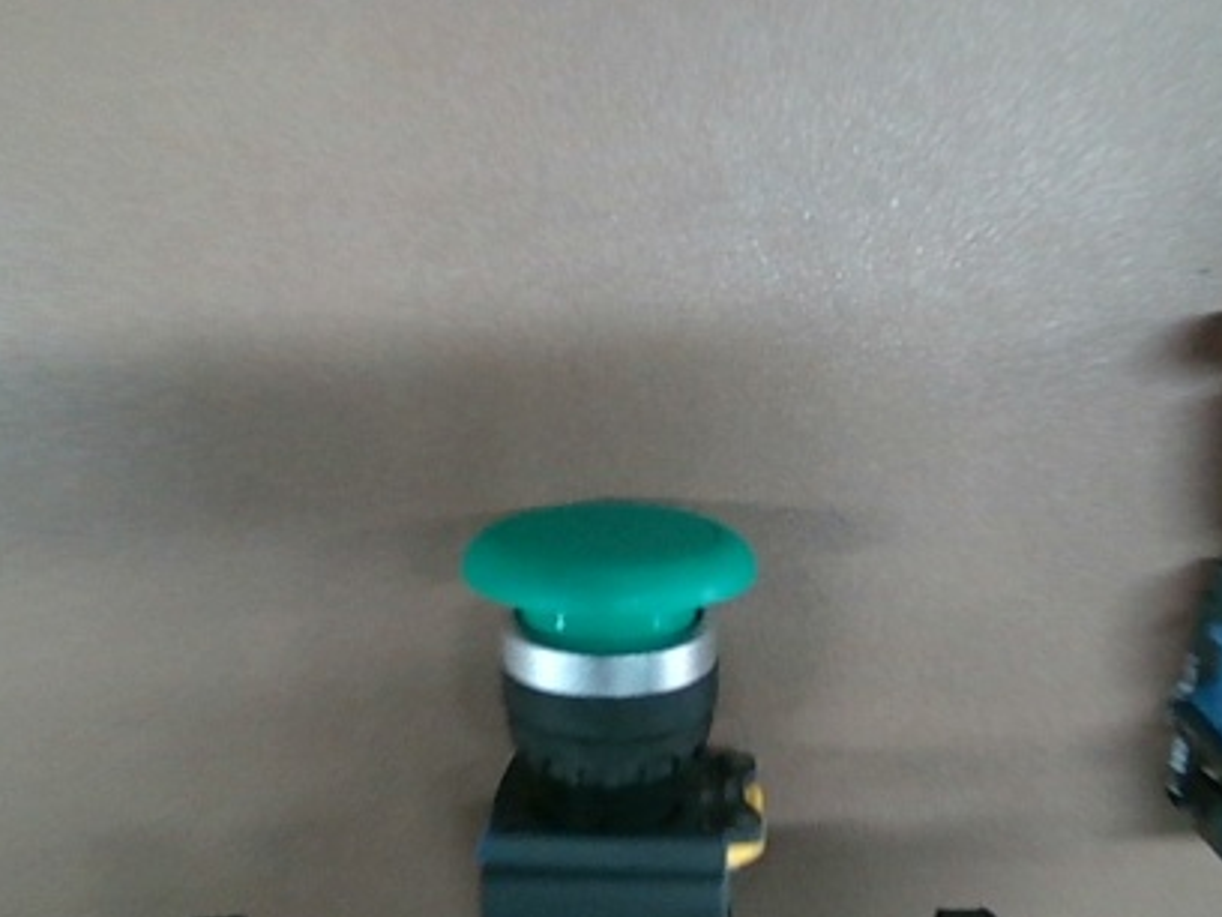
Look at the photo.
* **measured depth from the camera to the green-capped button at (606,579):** 142 mm
